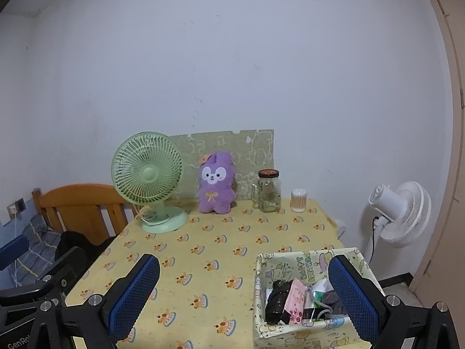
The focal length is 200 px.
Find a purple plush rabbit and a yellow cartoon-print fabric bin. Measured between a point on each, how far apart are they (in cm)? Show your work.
Purple plush rabbit: at (216, 195), depth ~ 69.9 cm
Yellow cartoon-print fabric bin: at (308, 267), depth ~ 34.6 cm
Offset in the image plane ~ 25.2 cm
Depth offset = 69.9 - 34.6 = 35.3 cm
Straight-line distance = sqrt(offset in the image plane**2 + depth offset**2) = sqrt(25.2**2 + 35.3**2) = 43.4 cm
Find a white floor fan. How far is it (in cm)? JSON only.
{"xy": [405, 207], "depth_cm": 60.6}
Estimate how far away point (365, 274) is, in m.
0.280
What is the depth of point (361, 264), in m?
0.302
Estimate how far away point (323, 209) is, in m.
0.833
